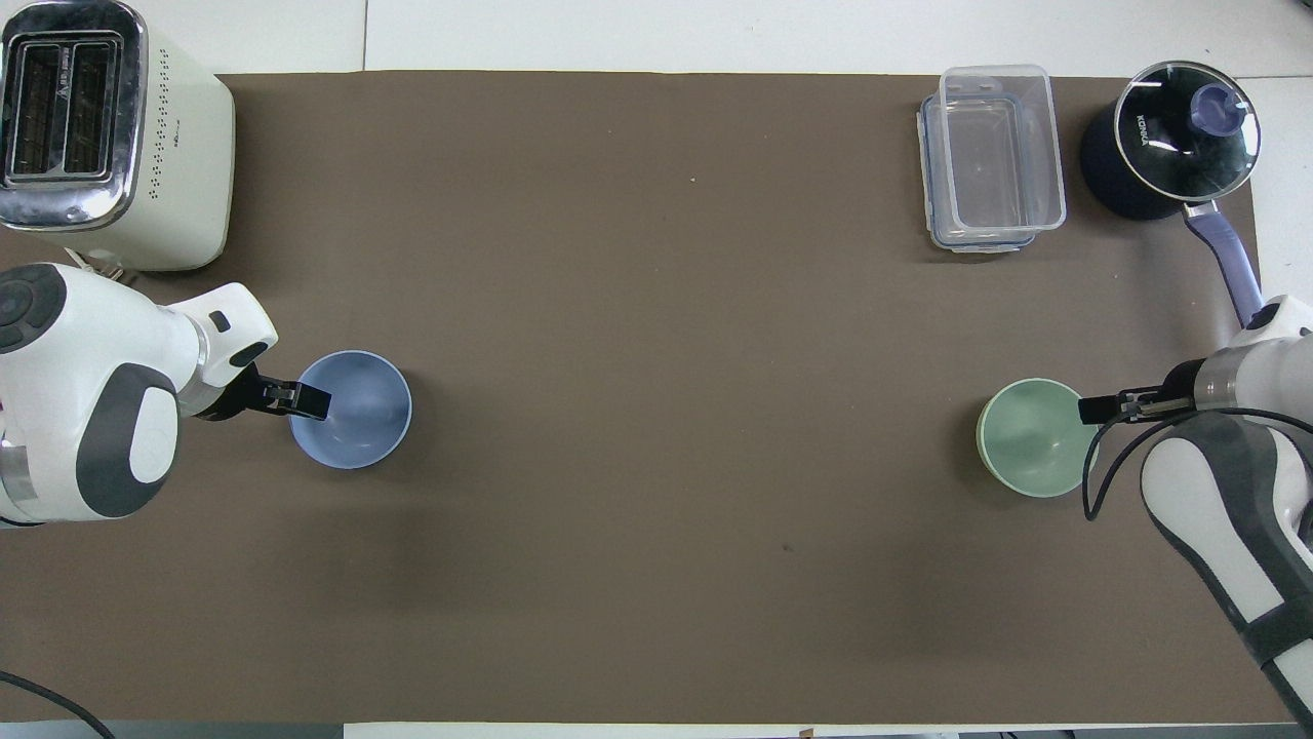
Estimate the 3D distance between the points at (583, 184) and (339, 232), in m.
0.310
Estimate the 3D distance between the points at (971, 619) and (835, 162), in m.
0.574
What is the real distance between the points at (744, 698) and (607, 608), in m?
0.189
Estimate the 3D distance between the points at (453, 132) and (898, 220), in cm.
57.1
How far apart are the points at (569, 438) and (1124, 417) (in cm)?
57.9
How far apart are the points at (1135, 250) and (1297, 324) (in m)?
0.329
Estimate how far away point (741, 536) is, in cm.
83.7
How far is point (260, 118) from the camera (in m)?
0.896
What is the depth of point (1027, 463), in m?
0.841
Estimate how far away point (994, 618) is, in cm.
82.0
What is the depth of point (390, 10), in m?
0.914
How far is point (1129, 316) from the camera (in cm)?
86.4
